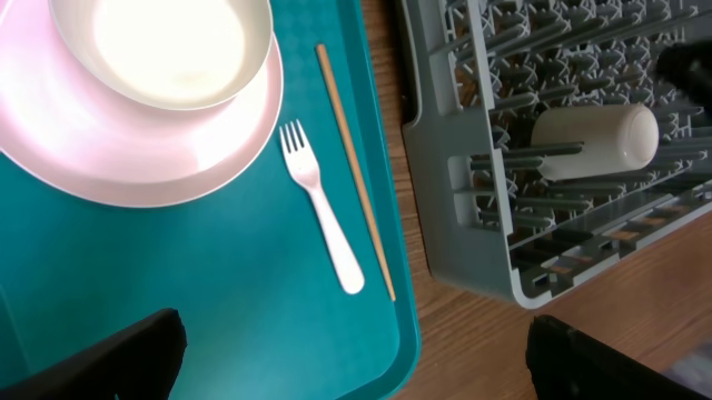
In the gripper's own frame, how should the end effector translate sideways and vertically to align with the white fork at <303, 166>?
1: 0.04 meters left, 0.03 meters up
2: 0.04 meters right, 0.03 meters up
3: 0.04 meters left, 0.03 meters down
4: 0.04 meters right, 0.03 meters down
3

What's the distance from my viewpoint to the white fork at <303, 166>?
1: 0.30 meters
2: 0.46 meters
1

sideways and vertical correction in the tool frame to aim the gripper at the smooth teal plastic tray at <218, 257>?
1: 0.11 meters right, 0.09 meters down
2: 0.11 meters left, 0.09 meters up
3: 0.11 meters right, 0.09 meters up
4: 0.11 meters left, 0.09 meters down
4

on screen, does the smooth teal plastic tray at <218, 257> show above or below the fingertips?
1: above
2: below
1

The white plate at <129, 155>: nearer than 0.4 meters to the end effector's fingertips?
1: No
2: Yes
2

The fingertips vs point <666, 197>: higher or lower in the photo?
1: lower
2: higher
1

